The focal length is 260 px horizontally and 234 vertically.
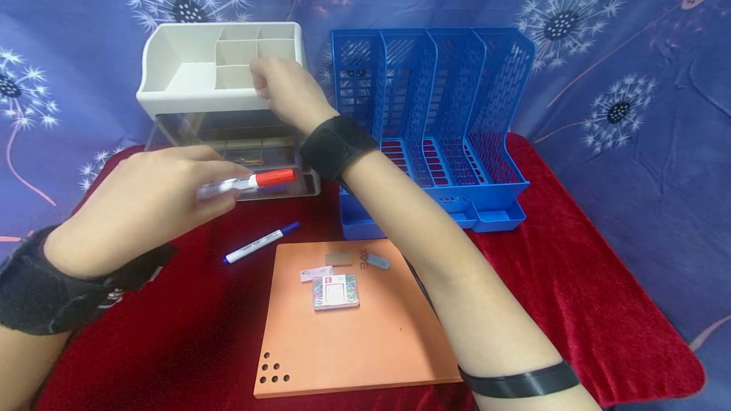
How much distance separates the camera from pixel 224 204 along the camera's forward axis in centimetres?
23.9

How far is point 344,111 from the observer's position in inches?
23.14

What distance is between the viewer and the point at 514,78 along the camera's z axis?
486mm

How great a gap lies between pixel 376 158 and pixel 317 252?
264mm

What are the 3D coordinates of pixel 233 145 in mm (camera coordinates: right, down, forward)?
(-193, -103, 408)

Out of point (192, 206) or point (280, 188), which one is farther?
point (280, 188)

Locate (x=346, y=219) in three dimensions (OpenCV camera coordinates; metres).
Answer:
(-0.021, 0.025, 0.448)

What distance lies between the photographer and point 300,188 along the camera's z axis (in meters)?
0.357

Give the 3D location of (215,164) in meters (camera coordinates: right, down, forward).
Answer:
(-0.118, -0.038, 0.218)

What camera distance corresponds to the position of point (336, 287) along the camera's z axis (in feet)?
1.327

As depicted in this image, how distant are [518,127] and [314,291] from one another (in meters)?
0.675

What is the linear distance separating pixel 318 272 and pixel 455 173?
0.369 meters

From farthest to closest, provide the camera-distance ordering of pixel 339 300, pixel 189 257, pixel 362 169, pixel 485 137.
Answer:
pixel 485 137, pixel 189 257, pixel 339 300, pixel 362 169

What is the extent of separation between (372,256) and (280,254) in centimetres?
16.0

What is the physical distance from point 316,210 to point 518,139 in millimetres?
564

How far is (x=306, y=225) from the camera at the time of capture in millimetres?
506

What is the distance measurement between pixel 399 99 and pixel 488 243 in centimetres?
37.9

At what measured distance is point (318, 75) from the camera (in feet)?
1.684

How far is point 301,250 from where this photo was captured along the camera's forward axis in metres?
0.466

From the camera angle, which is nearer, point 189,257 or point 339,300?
point 339,300

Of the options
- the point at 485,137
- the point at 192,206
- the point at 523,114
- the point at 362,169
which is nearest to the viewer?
the point at 192,206

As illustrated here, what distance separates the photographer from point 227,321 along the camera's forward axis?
0.418 meters
